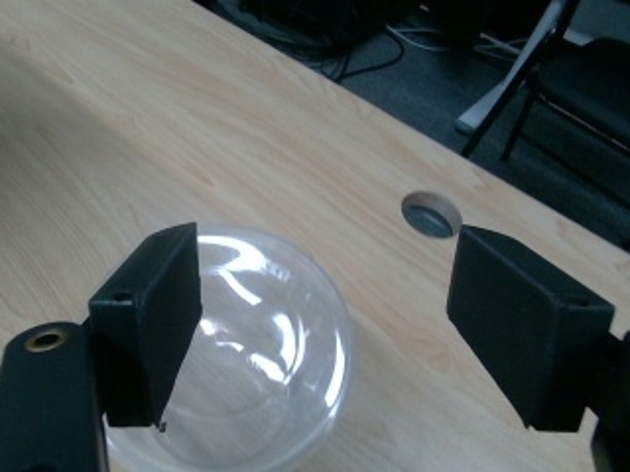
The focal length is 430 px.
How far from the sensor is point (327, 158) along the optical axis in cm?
36.9

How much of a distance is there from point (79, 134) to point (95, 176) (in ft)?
0.169

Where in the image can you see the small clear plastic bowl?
[254,354]

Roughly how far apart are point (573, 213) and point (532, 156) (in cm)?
23.9

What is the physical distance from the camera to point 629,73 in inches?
37.85

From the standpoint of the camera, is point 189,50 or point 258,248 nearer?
point 258,248

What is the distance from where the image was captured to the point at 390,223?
33.5cm

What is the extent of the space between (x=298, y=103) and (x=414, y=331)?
9.65 inches

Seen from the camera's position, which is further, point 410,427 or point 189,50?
point 189,50

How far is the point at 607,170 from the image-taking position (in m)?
1.440

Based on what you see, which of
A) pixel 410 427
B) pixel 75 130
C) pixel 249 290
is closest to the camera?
pixel 410 427

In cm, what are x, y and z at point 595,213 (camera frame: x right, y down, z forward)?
(81.7, -6.6, 130.9)

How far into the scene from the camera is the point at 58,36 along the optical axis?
0.412 metres

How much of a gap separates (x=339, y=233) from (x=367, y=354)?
0.094m

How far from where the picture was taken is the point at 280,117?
1.289 feet

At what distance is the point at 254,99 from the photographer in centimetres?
40.3

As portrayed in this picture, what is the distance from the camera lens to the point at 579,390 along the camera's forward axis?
7.4cm

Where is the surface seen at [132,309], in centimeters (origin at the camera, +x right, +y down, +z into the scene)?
(-2.9, 1.2, 6.6)
